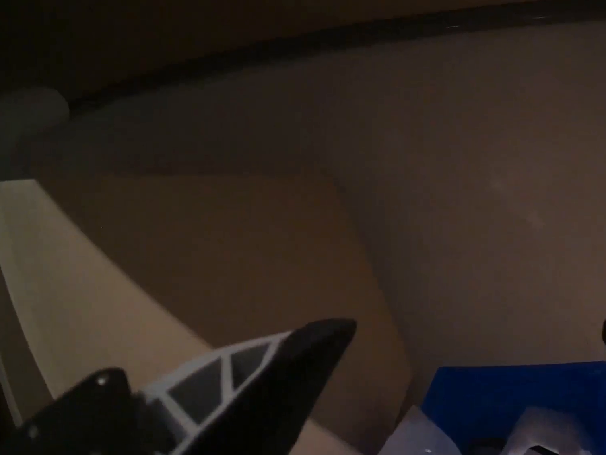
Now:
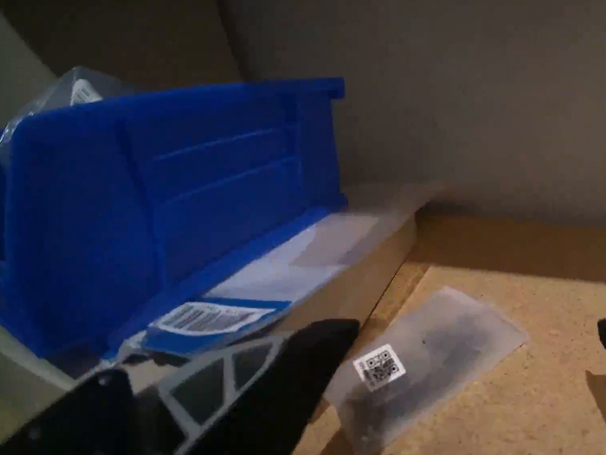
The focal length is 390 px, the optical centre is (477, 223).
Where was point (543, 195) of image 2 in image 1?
out of view
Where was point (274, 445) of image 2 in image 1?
on the gripper
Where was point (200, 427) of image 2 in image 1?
on the gripper
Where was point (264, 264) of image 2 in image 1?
out of view
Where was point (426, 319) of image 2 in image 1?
out of view
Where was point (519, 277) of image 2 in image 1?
out of view
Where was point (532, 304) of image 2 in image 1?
out of view
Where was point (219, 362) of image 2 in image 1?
on the gripper
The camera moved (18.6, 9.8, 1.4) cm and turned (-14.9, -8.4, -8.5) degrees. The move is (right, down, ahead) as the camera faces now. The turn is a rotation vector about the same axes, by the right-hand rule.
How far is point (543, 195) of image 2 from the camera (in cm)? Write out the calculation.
Match in image 1: out of view, so can't triangulate
Depth by eye ≈ 32.9 cm
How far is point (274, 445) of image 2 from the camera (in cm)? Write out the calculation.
Match in image 1: it moves with the camera, so can't triangulate
Depth by eye ≈ 7.5 cm
